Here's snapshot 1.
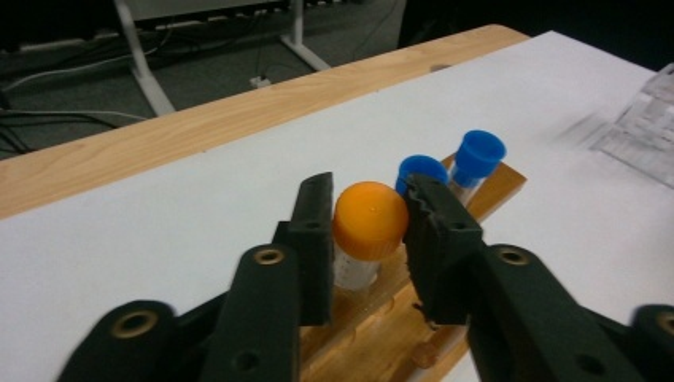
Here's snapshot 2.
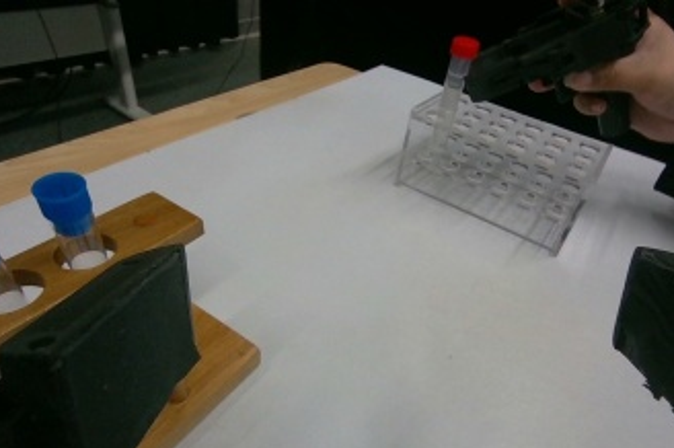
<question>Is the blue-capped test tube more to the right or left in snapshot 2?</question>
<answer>left</answer>
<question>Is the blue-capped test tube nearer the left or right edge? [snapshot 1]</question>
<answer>right</answer>
